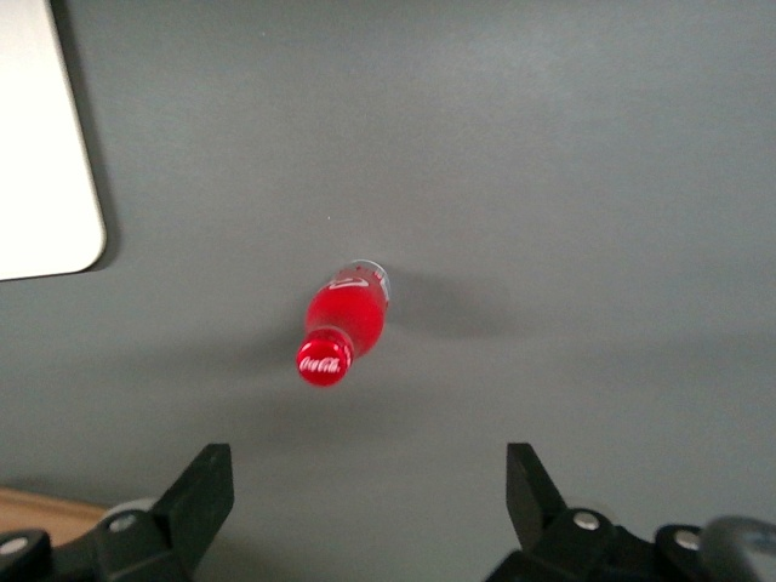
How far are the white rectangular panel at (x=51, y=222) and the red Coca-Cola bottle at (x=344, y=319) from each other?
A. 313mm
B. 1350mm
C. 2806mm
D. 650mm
A
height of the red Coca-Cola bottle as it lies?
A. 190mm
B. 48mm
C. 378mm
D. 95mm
A
